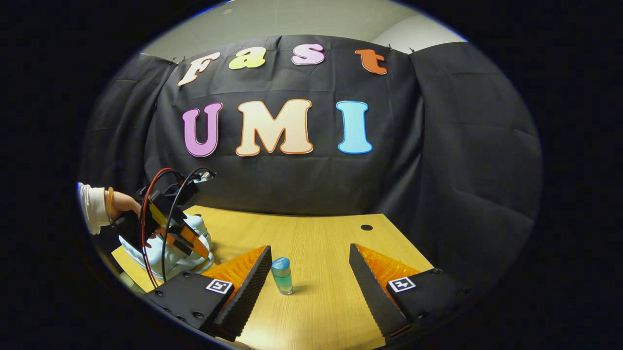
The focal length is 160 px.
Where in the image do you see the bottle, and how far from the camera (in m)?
[282,274], 0.253 m

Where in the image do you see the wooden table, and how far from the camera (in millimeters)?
(321,242), 547 millimeters

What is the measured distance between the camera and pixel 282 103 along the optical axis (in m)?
0.678

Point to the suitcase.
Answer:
(170, 253)

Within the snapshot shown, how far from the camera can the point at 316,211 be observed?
77.0 centimetres

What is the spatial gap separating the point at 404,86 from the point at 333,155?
0.742 m

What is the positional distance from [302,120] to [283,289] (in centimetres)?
73.7

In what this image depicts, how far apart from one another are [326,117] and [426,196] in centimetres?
75.4

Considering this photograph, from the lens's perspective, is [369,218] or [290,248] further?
[369,218]

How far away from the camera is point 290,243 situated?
533 mm

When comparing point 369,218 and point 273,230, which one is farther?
point 369,218

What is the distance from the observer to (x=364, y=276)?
98 millimetres

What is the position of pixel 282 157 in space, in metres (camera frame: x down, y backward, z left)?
(-0.117, -0.702, 0.135)

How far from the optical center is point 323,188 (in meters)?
0.742

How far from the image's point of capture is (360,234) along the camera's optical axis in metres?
0.598

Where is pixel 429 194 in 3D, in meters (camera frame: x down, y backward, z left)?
(0.092, -0.710, -0.681)

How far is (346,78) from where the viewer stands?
0.679 metres

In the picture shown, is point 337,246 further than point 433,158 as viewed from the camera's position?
No

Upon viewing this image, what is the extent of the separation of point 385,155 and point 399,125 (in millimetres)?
224

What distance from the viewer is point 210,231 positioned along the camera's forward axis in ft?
1.796
